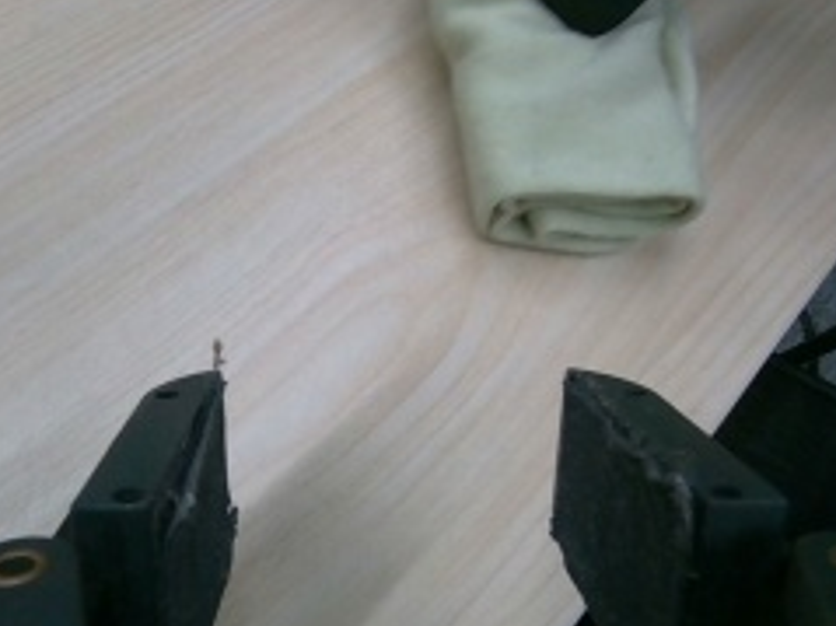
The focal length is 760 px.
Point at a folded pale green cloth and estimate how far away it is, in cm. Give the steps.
Position in the image: (564, 113)
Edges: (452, 107), (696, 99)
Apparent span = sqrt((696 - 452)^2 + (107 - 99)^2) = 244 px
Physical span ≈ 5.7 cm
Distance from the camera = focal length * physical span / apparent span = 760 * 5.7 / 244 = 17.8 cm
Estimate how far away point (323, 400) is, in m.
0.14
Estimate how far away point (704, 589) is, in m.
0.07
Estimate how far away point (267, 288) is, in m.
0.15
